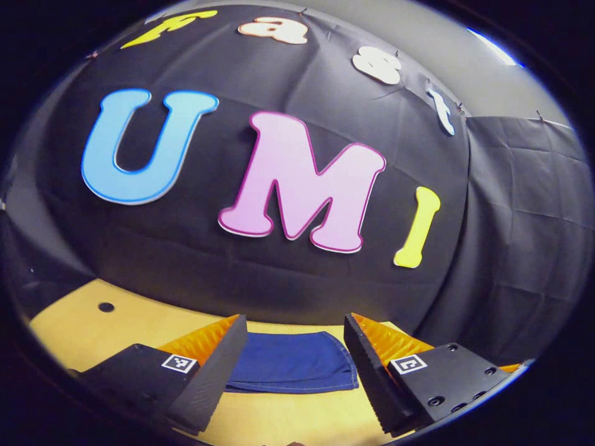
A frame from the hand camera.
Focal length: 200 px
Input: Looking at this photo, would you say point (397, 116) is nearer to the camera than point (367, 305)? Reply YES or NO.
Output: YES.
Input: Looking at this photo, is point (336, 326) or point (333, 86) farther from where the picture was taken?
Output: point (336, 326)
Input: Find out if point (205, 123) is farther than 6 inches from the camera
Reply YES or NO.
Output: YES.
